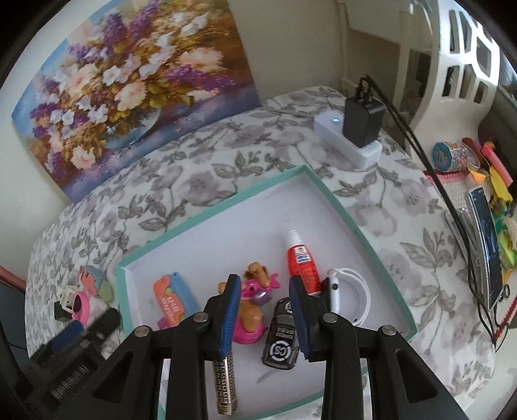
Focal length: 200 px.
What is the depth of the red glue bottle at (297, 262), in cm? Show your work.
Actual size ~ 2.6 cm
Edge pixels: (288, 266), (312, 258)
Size in the image = sqrt((312 - 288)**2 + (266 - 258)**2) = 25 px
Depth = focal length * actual size / size in the image = 200 * 2.6 / 25 = 20.8 cm
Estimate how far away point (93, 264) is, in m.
0.275
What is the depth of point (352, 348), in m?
0.056
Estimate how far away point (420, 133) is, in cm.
22.7
